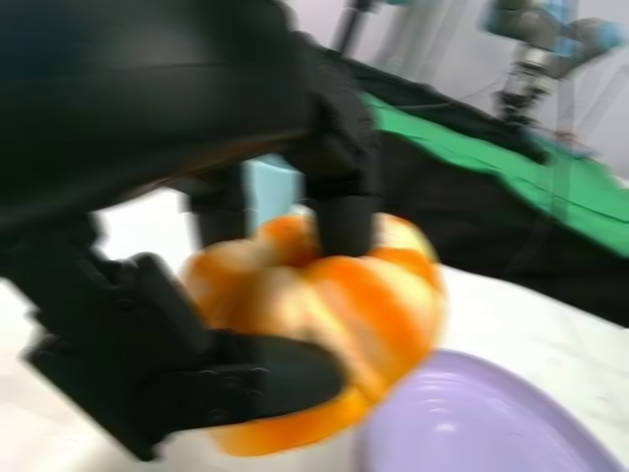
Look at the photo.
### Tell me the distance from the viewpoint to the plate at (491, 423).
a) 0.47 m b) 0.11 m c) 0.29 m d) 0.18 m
c

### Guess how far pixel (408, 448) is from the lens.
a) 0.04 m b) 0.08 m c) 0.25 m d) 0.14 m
c

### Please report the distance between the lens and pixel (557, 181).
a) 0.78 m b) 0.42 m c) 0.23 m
a

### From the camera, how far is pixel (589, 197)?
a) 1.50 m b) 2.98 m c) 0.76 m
c

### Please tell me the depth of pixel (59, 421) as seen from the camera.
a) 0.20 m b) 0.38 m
a

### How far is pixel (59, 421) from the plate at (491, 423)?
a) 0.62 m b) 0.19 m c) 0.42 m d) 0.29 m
d

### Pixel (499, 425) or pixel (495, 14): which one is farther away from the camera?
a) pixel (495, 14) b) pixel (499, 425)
a

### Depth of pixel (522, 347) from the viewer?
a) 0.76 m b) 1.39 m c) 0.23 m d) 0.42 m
d

